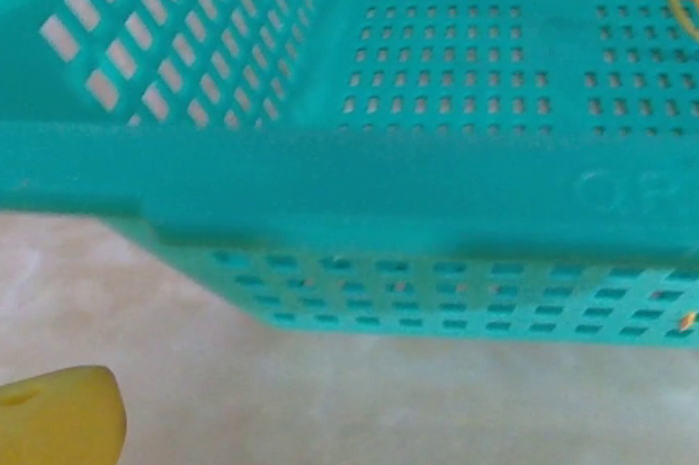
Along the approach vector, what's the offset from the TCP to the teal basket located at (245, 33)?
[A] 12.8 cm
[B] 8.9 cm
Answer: [A] 12.8 cm
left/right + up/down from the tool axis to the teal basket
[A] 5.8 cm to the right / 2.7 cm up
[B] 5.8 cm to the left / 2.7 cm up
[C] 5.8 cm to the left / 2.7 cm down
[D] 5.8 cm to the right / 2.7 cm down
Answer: [B] 5.8 cm to the left / 2.7 cm up
